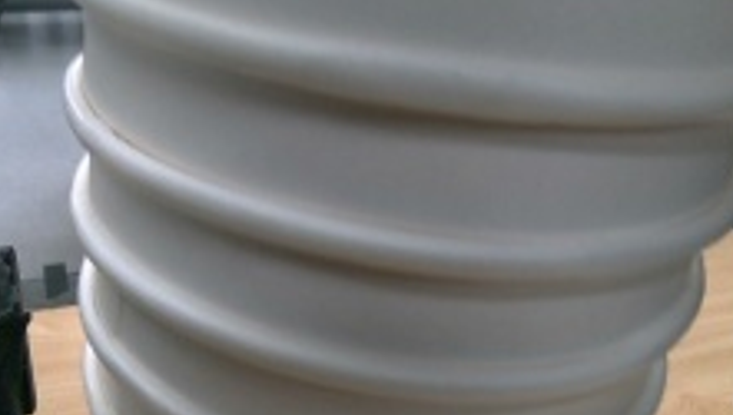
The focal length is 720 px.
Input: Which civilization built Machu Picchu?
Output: The Inca built Machu Picchu in the 15th century.
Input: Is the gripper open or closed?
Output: Can't tell from this view
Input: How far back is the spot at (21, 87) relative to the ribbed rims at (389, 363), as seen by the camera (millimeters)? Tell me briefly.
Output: Just about 2661 millimeters.
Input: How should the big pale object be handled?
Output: Grip it gently but firmly around its sides, so it isn't crushed or dropped.
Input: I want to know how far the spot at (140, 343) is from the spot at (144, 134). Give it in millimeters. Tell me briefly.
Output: Looks like 21 millimeters.
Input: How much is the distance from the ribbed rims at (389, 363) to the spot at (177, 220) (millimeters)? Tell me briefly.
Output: Around 25 millimeters, point to point.
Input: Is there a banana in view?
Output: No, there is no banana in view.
